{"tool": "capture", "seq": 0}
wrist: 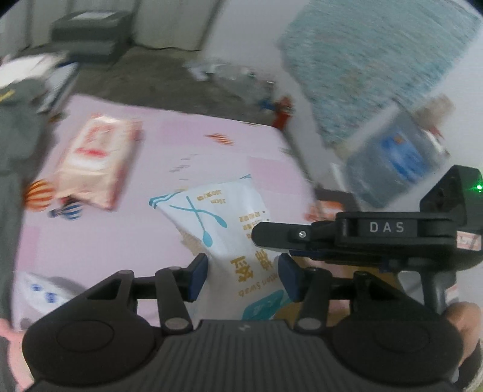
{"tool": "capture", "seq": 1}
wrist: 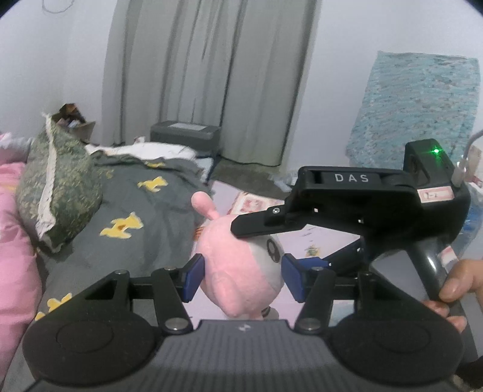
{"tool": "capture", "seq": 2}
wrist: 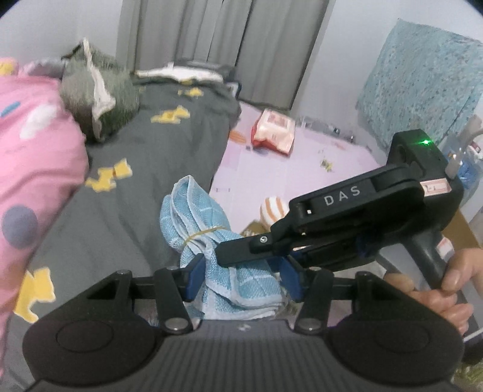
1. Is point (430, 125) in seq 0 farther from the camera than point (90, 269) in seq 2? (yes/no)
yes
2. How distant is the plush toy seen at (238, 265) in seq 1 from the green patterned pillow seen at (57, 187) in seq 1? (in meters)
0.42m
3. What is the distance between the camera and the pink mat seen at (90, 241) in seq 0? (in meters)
0.28m
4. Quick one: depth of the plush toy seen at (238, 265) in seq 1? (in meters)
0.14m
